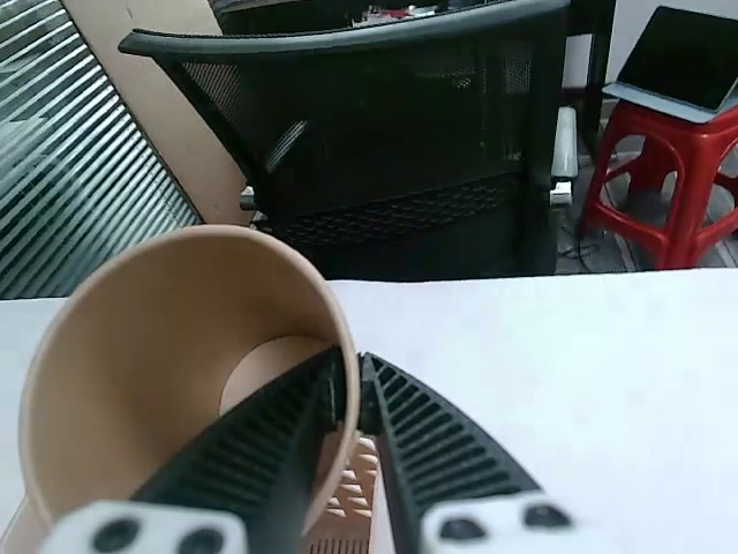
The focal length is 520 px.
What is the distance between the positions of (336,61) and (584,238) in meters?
0.992

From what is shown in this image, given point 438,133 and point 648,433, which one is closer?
point 648,433

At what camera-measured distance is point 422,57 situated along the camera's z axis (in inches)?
21.18

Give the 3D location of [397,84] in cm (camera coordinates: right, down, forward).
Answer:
(1.9, -21.2, 57.4)

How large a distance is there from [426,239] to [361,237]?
97mm

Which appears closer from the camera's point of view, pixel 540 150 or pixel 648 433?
pixel 648 433

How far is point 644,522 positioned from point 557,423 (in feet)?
0.251

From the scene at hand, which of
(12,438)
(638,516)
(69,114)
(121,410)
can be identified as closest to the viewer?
(121,410)

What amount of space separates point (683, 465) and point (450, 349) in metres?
0.174

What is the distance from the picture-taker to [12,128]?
0.826 metres

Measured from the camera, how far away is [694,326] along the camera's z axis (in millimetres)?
393

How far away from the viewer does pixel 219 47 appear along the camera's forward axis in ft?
1.837

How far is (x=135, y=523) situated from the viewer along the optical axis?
0.240 feet

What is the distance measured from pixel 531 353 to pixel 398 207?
1.242 feet

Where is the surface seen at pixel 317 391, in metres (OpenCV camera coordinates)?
(-0.013, 0.025, 0.112)

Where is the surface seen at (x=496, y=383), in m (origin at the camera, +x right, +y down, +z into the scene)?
(0.088, 0.080, 0.392)

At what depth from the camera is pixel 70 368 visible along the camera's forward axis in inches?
5.43

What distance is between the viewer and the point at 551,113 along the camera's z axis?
0.604 metres

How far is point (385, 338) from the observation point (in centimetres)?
44.2

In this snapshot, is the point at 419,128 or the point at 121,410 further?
the point at 419,128

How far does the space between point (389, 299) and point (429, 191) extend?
0.914ft

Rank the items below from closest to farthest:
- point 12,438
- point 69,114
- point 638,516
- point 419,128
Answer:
point 638,516 < point 12,438 < point 419,128 < point 69,114

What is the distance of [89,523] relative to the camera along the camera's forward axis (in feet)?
0.239
